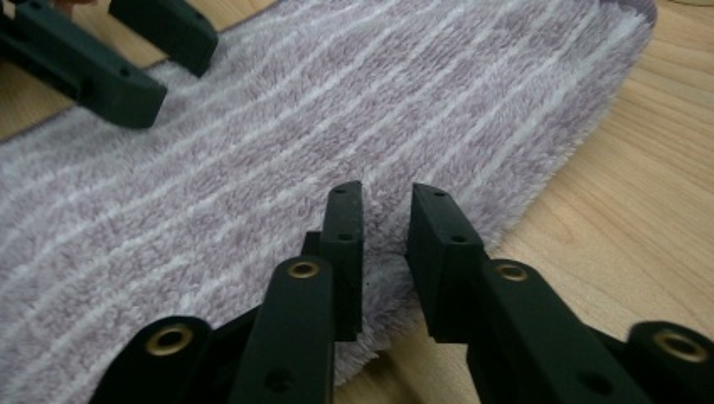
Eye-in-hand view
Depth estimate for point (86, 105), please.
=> 4.7 inches
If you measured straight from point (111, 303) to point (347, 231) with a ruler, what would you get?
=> 2.7 inches
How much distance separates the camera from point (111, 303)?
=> 3.8 inches
